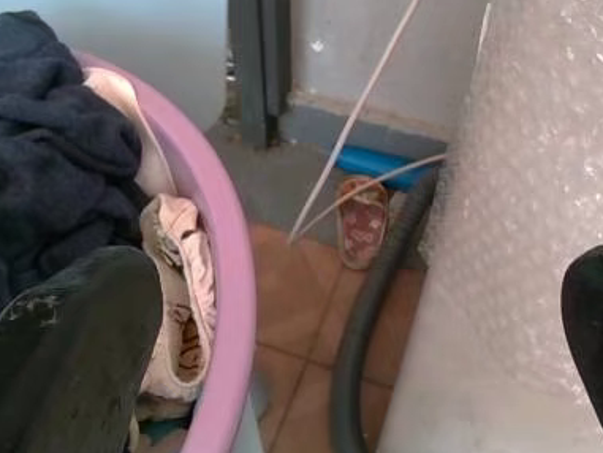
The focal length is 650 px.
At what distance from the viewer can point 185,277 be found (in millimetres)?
262

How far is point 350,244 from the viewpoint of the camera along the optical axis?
0.949m

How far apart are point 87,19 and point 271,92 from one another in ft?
1.992

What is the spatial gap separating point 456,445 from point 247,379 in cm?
43.8

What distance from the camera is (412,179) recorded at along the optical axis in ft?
3.184

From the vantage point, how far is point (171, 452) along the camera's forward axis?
224 millimetres

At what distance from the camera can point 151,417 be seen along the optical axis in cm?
23.5

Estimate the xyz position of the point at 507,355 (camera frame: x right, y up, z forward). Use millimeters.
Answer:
(109, -68, 332)

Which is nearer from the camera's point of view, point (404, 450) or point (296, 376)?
point (404, 450)

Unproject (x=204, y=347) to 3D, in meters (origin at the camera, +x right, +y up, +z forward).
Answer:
(-0.036, -0.046, 0.242)

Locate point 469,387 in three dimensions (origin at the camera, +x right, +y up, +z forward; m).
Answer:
(0.129, -0.123, 0.482)

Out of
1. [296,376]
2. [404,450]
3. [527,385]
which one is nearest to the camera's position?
[527,385]

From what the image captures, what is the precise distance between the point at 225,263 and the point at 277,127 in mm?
836

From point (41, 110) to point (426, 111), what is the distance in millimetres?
788

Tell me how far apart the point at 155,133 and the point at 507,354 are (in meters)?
0.209

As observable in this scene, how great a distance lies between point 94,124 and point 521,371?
239 mm

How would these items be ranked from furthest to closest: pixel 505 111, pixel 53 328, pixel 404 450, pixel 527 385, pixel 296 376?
pixel 296 376 → pixel 404 450 → pixel 527 385 → pixel 505 111 → pixel 53 328

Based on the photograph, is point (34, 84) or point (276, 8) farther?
point (276, 8)

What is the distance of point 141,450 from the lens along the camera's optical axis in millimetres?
223

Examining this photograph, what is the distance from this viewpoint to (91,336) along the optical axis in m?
0.076

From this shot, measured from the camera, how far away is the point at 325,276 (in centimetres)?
94.6

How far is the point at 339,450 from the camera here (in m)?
0.805
